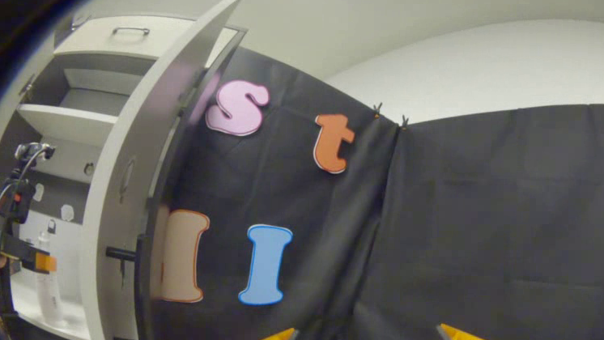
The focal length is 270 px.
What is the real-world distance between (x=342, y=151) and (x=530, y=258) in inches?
30.10

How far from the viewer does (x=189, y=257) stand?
0.69 meters

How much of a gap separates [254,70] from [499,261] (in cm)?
106.4

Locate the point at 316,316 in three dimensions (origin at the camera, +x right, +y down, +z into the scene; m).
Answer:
(0.027, 0.570, 0.761)

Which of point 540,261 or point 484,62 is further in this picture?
point 484,62

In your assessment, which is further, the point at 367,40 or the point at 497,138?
the point at 367,40

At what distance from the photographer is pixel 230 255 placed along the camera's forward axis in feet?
2.44

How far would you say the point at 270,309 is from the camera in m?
0.75

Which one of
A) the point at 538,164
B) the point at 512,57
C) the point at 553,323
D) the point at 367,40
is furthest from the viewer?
the point at 367,40

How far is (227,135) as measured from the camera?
32.21 inches

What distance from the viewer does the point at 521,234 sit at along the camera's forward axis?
0.46 meters

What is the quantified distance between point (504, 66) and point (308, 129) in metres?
1.00

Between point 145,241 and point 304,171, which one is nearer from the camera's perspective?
point 145,241

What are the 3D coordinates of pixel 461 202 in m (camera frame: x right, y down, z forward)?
(0.469, 0.094, 0.653)

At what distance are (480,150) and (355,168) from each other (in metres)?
0.46

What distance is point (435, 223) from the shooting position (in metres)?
0.69

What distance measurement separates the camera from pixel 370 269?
0.81 m

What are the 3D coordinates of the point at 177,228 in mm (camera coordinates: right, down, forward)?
(-376, 171, 689)

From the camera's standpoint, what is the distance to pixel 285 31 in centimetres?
164.4

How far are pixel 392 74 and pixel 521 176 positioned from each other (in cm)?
118.0

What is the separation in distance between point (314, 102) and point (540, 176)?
0.84 m

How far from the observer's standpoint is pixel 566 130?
459 millimetres

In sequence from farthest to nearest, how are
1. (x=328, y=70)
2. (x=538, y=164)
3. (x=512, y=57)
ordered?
(x=328, y=70), (x=512, y=57), (x=538, y=164)
